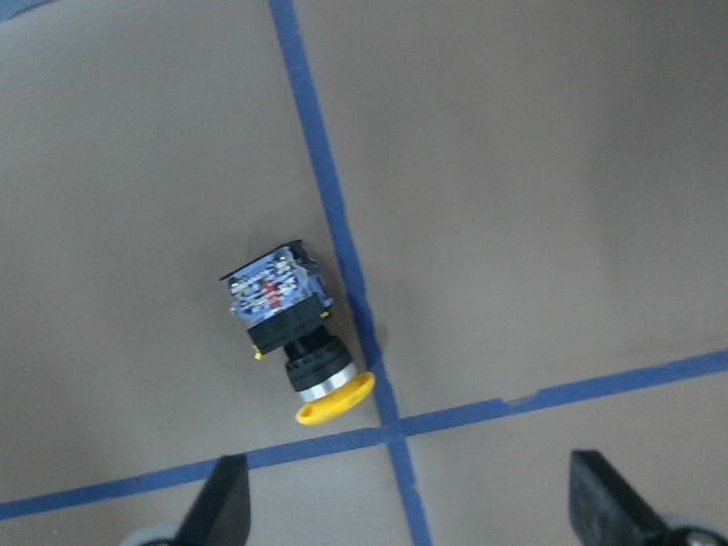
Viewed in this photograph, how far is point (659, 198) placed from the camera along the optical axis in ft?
0.742

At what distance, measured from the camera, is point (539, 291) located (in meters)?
0.239

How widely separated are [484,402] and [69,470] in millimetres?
219

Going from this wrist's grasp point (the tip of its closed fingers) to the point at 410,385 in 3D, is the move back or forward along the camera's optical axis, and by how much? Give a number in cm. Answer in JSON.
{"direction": "forward", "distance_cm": 9.3}

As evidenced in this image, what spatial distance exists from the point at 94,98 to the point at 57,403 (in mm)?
155

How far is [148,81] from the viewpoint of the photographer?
0.237 metres

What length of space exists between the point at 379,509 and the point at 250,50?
22.7 centimetres

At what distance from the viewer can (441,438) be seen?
25.7cm

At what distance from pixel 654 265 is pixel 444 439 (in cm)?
12.5

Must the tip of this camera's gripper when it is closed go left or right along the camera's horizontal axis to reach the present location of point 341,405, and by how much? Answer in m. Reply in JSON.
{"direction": "left", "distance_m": 0.022}

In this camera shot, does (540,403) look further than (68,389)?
No

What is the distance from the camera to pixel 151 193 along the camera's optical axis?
247 mm

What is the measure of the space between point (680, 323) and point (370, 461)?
0.158m

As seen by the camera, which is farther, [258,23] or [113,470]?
[113,470]

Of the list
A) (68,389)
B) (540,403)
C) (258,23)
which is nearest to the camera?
(258,23)

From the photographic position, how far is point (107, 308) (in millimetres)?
260

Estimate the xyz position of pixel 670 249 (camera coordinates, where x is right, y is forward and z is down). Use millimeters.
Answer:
(133, 230, -11)

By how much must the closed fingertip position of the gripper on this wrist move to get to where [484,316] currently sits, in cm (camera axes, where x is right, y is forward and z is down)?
(4.2, 8.3, -3.9)

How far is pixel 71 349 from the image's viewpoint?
0.266m

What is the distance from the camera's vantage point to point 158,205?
0.812 ft

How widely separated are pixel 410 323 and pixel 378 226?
0.156 feet

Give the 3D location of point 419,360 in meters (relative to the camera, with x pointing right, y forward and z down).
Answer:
(0.026, 0.250, 0.040)

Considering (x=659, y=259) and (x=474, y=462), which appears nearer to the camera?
(x=659, y=259)

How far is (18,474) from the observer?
0.283 metres

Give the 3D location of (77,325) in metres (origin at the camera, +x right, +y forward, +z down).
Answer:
(-0.143, 0.263, 0.025)

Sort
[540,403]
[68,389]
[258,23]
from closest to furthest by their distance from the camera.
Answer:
[258,23] < [540,403] < [68,389]

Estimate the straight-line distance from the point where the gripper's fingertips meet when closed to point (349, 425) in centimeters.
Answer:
10.3
